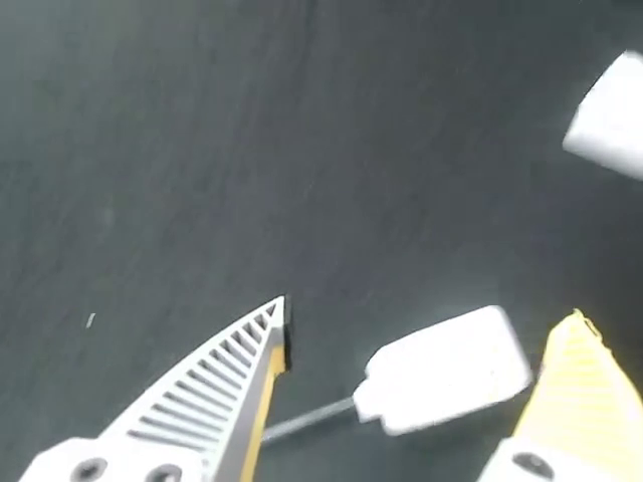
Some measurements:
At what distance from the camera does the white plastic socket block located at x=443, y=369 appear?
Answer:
16.6 centimeters.
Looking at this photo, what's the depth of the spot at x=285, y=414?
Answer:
18.4 centimeters.
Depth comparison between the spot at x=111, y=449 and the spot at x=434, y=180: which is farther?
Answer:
The spot at x=434, y=180.
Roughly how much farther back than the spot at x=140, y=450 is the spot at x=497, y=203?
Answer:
13.8 centimeters.
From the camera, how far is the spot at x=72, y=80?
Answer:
26.5 centimeters.
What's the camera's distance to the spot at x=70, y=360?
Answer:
20.1 centimeters.
